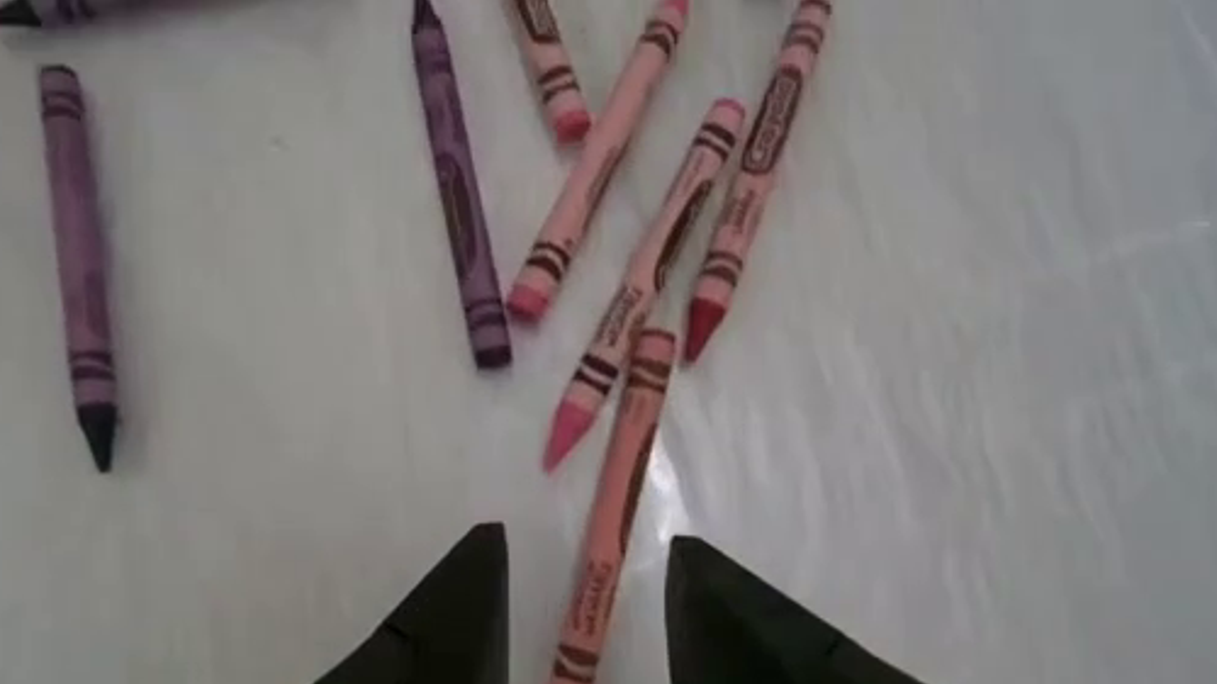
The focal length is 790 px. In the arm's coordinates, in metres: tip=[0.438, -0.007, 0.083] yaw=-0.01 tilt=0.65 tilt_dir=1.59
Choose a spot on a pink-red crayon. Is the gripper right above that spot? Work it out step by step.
Pink-red crayon: at (612, 522)
Where the gripper would land: (573, 599)
Gap right in the picture: about 0.008 m
Gap up in the picture: about 0.016 m
Picture right, in the arm's axes = (cos(yaw), sin(yaw)) = (cos(-0.01), sin(-0.01)) = (1.000, -0.010)
Picture up, in the arm's axes = (-sin(yaw), cos(yaw)) = (0.010, 1.000)
Move = gap right * picture right + gap up * picture up = 0.008 * (1.000, -0.010) + 0.016 * (0.010, 1.000) = (0.008, 0.016) m
Target = tip + move = (0.438, -0.007) + (0.008, 0.016) = (0.446, 0.009) m
Distance to move = sqrt(0.008^2 + 0.016^2) = 0.018 m
Lined up (within 0.02 m)? 0.018 < 0.02, so yes
